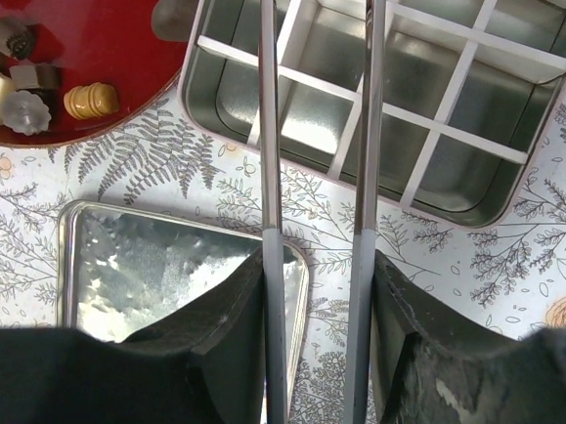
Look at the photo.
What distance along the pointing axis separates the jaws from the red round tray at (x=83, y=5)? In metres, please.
0.19 metres ahead.
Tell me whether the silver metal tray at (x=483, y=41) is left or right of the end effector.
Right, judging by the image.
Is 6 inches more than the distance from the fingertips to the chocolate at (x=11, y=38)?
no
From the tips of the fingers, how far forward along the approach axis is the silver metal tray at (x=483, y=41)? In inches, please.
About 4 inches.
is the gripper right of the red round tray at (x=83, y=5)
yes
